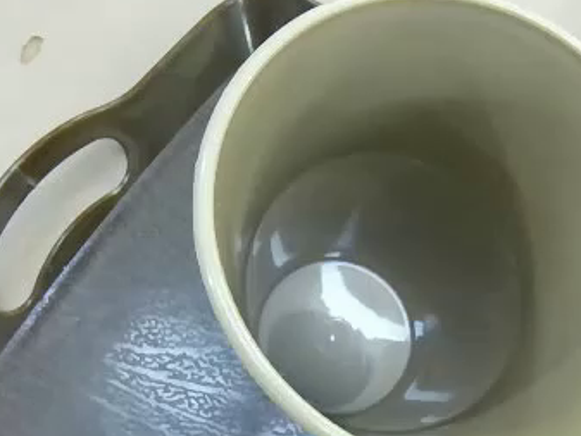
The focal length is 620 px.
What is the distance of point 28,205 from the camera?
261 millimetres

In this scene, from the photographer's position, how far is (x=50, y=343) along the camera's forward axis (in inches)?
9.48

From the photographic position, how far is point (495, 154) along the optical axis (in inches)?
5.75

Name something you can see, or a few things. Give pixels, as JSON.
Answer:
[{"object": "brown cup", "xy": [445, 224]}]

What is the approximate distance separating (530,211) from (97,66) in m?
0.215

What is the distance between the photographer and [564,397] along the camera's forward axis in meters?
0.113

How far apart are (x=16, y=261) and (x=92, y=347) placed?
0.172 ft

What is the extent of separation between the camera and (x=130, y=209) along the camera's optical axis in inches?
10.24

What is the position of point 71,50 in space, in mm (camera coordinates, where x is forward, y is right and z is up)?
(286, -106, 83)

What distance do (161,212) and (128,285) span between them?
0.109 ft

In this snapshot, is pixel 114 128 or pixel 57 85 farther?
pixel 57 85

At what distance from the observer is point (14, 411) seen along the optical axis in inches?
9.11

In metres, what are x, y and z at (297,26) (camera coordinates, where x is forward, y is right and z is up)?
(0.105, 0.001, 0.033)

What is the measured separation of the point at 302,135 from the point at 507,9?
5.8 centimetres

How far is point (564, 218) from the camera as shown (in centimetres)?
13.4

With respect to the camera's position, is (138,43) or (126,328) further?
(138,43)

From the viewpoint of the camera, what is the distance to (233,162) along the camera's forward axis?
0.369ft

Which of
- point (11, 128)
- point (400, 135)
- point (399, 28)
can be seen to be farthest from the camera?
point (11, 128)
